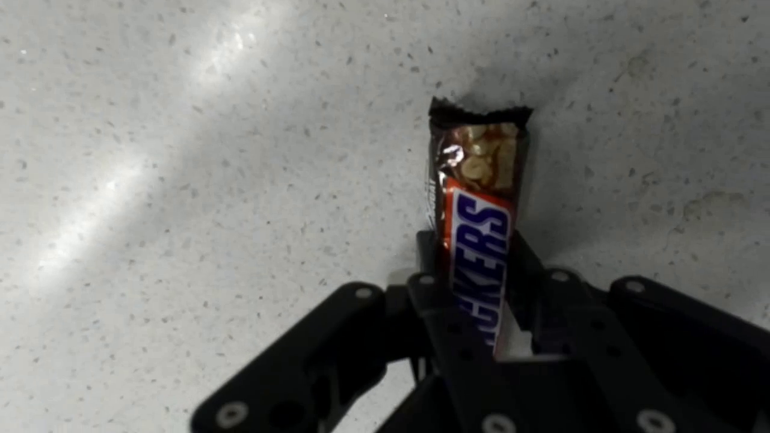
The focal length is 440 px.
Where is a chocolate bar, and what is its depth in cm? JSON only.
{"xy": [479, 142], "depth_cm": 13.3}
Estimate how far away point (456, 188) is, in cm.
13.9
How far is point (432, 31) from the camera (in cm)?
15.3
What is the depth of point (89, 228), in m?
0.183
